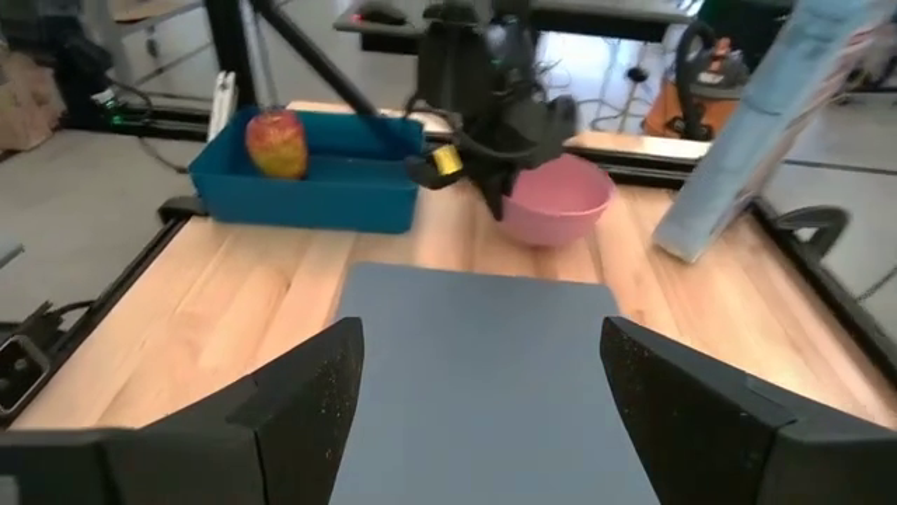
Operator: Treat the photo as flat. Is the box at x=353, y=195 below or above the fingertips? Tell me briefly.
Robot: The box at x=353, y=195 appears above the fingertips in the photo.
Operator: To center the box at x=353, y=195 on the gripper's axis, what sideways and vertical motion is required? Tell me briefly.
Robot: Go 10.9 cm left and 5.5 cm down.
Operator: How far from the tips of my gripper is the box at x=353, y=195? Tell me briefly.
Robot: Distance from the fingertips to the box at x=353, y=195: 40.1 cm.
